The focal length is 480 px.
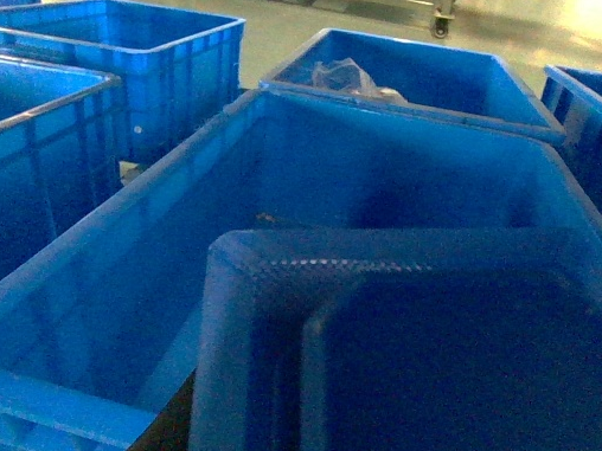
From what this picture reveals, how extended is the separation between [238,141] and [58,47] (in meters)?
0.324

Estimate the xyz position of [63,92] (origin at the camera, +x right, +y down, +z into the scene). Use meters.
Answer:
(-0.254, -0.142, 0.526)

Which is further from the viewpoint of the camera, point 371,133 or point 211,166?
point 371,133

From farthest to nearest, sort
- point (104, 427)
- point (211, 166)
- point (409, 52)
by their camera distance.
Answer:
1. point (409, 52)
2. point (211, 166)
3. point (104, 427)

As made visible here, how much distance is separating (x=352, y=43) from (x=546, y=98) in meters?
0.380

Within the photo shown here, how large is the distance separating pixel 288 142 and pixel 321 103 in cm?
5.9

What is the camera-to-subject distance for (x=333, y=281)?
0.311ft

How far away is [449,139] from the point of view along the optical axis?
1.661 feet

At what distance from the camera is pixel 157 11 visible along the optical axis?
0.973m

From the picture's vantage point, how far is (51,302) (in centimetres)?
23.0

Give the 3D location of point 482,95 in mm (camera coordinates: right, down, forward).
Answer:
(347, -250, 894)

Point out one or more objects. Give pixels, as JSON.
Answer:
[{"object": "blue bin", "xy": [412, 169]}]

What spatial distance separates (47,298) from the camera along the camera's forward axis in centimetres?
22.6

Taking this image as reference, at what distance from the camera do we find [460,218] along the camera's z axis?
53.8 cm

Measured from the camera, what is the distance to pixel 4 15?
771mm

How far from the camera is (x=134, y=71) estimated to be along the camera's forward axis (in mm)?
622

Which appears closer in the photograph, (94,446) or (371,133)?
(94,446)

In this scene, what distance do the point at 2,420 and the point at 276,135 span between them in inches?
16.21
